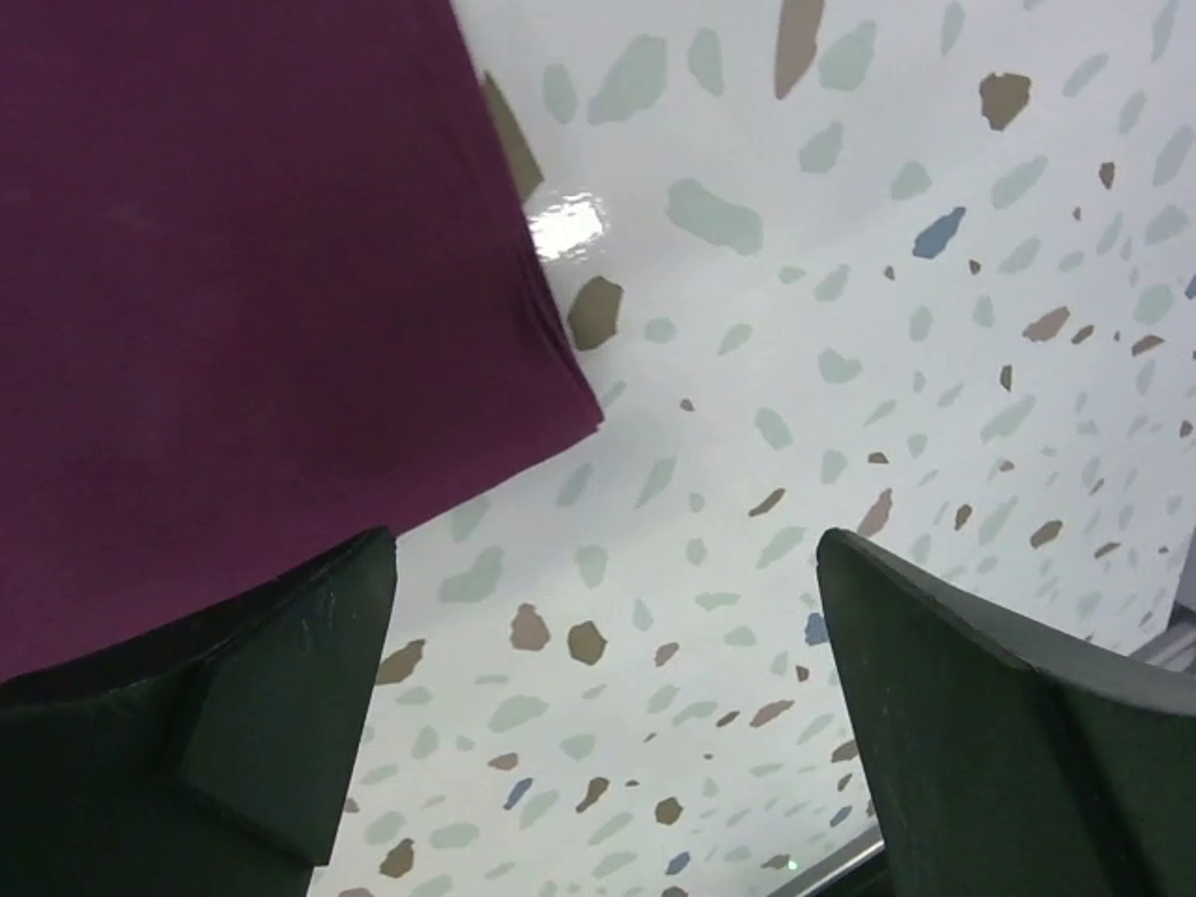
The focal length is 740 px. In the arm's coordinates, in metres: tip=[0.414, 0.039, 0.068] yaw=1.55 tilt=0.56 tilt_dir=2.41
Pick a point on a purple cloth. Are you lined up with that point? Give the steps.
Purple cloth: at (284, 341)
Where the gripper would land: (531, 446)
Offset right in the image: about -0.054 m
Offset up in the image: about 0.036 m
Image right, in the arm's axes = (cos(yaw), sin(yaw)) = (cos(1.55), sin(1.55)) = (0.021, 1.000)
Image up, in the arm's axes = (-sin(yaw), cos(yaw)) = (-1.000, 0.021)
Move = offset right * image right + offset up * image up = -0.054 * (0.021, 1.000) + 0.036 * (-1.000, 0.021) = (-0.037, -0.053) m
New position = tip + move = (0.414, 0.039) + (-0.037, -0.053) = (0.377, -0.014) m
Length of the move = sqrt((-0.037)^2 + (-0.053)^2) = 0.065 m
Lined up (within 0.02 m)? 0.065 >= 0.02, so no
